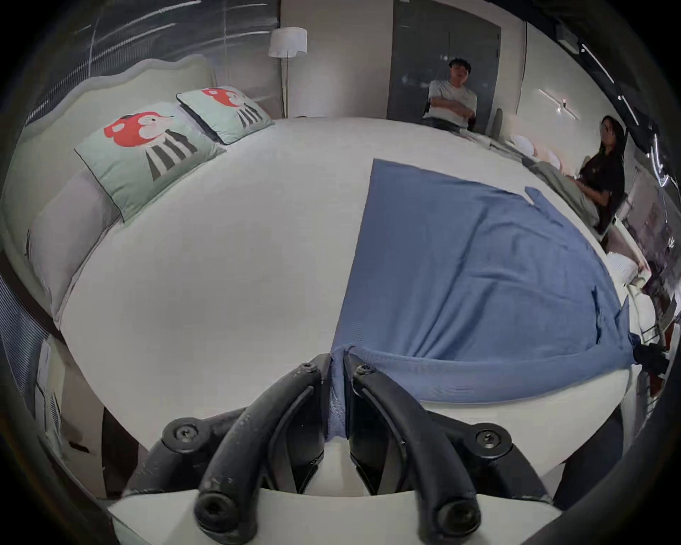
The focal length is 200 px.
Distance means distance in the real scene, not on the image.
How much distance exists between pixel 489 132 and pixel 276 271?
338.1 centimetres

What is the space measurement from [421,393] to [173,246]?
354 mm

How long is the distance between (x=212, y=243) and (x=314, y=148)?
41.0 cm

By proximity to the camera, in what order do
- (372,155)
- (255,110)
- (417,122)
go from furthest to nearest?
(417,122) > (255,110) > (372,155)

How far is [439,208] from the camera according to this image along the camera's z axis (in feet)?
0.877

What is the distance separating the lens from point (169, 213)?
29.9 cm

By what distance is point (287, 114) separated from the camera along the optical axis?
212.9 cm

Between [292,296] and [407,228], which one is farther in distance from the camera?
[407,228]

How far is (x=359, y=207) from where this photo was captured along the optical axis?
280 mm

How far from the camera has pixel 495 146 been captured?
2.313 feet

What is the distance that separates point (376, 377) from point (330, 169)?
394mm

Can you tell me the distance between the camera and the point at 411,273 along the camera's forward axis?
192mm

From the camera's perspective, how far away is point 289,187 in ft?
1.075

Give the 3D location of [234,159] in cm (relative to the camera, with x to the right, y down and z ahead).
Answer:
(-30.9, -32.8, 47.4)

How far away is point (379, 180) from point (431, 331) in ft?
0.923

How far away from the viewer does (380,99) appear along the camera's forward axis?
1.908 meters

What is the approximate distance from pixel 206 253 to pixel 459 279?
302 millimetres

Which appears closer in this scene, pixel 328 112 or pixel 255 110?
pixel 255 110

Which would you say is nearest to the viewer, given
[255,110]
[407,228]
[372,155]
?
[407,228]

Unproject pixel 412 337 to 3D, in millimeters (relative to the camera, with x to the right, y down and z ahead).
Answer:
(58, 52, 150)

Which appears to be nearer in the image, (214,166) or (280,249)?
(280,249)

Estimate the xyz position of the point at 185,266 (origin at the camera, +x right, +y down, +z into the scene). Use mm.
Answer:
(-200, -7, 210)

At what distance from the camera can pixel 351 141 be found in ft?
1.798
